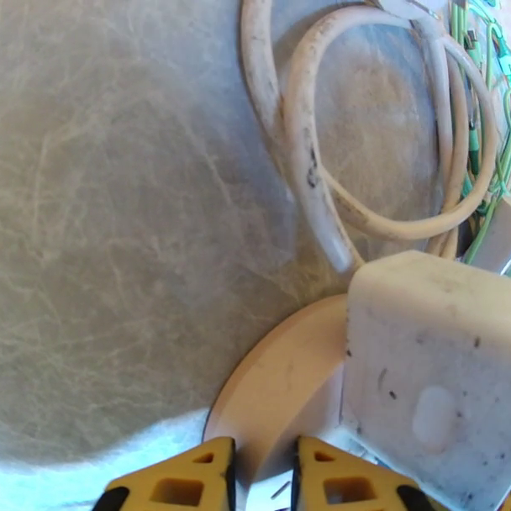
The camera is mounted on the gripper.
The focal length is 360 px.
### An arm moving in from the image's left side grabs the first object it reaches horizontally. Which is it, the white block-shaped plug @ x=455, y=370 or the round beige socket disc @ x=287, y=395?
the round beige socket disc

### To give the white block-shaped plug @ x=455, y=370 more sideways clearance from the round beige socket disc @ x=287, y=395, which way should the white block-shaped plug @ x=455, y=370 be slid in the image, left or right?
right

